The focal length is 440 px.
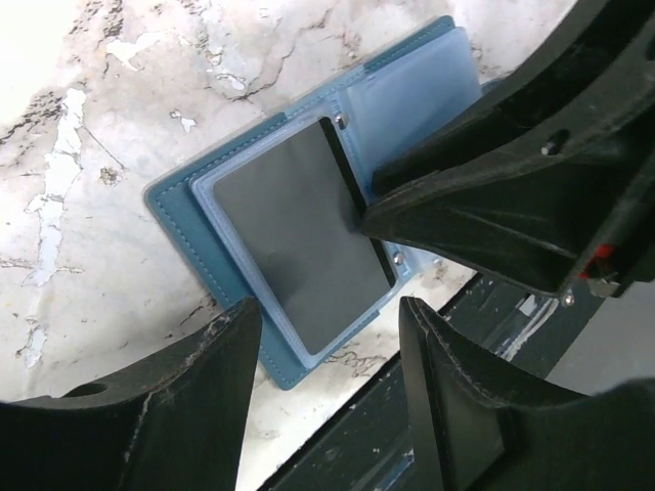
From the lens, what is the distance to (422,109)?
19.9 centimetres

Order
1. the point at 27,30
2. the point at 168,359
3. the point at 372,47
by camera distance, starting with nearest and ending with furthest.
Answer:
the point at 168,359
the point at 27,30
the point at 372,47

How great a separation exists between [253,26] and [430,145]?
7.9 centimetres

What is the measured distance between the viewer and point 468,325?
0.264 meters

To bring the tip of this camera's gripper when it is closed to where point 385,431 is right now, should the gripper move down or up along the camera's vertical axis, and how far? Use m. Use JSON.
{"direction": "down", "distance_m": 0.082}

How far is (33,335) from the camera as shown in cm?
14.1

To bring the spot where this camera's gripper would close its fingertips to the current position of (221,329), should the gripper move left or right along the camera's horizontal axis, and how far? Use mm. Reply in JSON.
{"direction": "left", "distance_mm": 28}

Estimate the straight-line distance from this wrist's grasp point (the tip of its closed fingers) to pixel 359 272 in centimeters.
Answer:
4.9

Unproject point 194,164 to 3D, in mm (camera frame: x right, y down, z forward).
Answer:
(-45, -28, 154)

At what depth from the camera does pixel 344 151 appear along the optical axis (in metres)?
0.180

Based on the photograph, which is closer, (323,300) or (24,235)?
(24,235)

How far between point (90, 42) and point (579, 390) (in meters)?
0.409

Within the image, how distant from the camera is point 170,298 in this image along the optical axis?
162mm

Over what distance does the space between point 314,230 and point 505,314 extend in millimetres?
167

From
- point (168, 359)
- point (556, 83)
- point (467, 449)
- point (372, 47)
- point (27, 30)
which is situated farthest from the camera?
point (372, 47)

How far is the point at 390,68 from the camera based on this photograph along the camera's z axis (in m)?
0.186

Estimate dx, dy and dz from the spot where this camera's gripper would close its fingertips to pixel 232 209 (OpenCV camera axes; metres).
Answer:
(-0.035, -0.033, 0.010)

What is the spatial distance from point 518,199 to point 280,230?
0.286 ft

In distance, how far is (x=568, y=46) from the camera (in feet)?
0.452

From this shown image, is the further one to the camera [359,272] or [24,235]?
[359,272]

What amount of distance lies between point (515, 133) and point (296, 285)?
10.3cm

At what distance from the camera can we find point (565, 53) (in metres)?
0.139

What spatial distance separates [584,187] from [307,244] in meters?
0.102

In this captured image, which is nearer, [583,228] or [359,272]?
[583,228]

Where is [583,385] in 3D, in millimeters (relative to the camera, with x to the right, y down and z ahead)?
(221, 120, 366)

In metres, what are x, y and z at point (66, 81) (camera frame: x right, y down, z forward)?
(-0.076, -0.048, 0.133)

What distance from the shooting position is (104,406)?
0.059m
